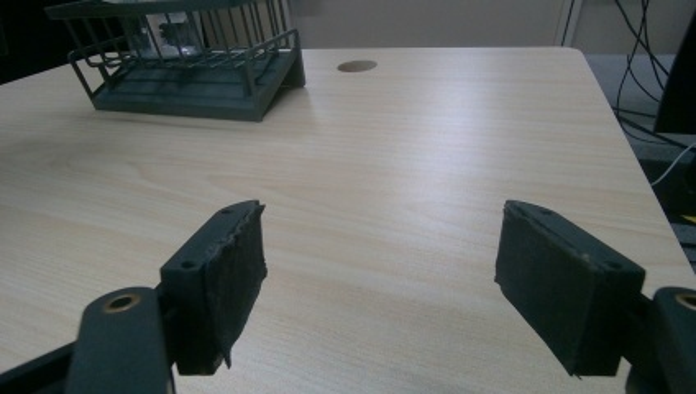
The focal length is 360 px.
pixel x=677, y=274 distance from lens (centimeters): 16.0
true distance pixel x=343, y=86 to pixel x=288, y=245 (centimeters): 24.5
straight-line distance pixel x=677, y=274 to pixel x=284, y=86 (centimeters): 36.7
